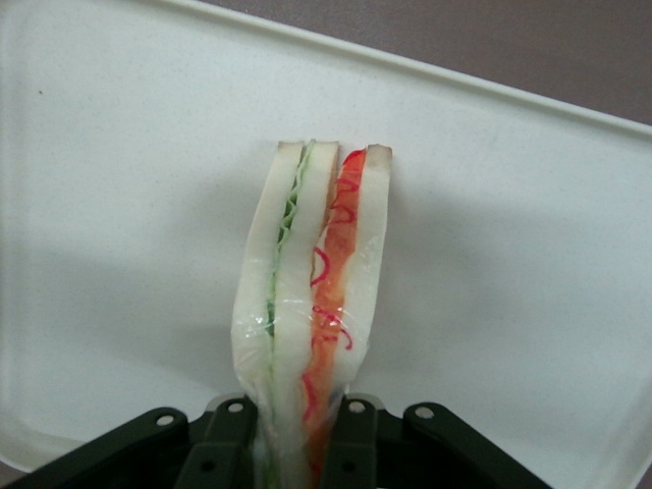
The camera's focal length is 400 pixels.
lens-to-spot at (x=519, y=253) distance - 7.7 inches
closest between the spot at (x=534, y=328) and the sandwich @ (x=311, y=296) - The sandwich @ (x=311, y=296)
the spot at (x=470, y=214) z distance from camera - 7.5 inches
depth to the spot at (x=213, y=357) - 8.6 inches
greater camera distance (the spot at (x=50, y=364), the spot at (x=503, y=465)) - The spot at (x=50, y=364)
